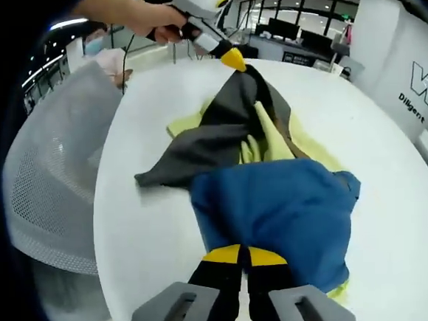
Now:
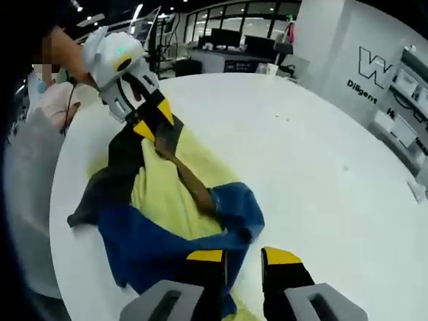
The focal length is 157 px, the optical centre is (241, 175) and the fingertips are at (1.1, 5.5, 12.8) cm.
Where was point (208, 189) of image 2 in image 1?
[333, 172]
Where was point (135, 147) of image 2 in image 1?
[242, 113]
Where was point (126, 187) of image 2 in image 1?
[233, 152]
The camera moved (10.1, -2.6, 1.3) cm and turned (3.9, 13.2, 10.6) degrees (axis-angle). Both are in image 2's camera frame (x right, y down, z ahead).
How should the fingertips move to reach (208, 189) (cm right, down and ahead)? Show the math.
Same point in image 1: (333, 172)
Lens distortion: too large to triangulate
Depth by eye: about 19.7 cm
Right of the camera: about -4.3 cm
Down from the camera: about 1.8 cm
From the fingertips = (right, down, depth) - fingertips = (-4.3, 1.8, 19.7) - (1.1, 5.5, 12.8) = (-5.4, -3.7, 6.9) cm
Would the fingertips close on that exact spot? no
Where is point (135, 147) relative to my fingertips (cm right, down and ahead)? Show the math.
Same point in image 1: (242, 113)
Lens distortion: too large to triangulate
Depth by eye: about 19.8 cm
Right of the camera: about -16.4 cm
Down from the camera: about -4.2 cm
From the fingertips = (right, down, depth) - fingertips = (-16.4, -4.2, 19.8) - (1.1, 5.5, 12.8) = (-17.5, -9.7, 7.0) cm
Would the fingertips close on that exact spot? no
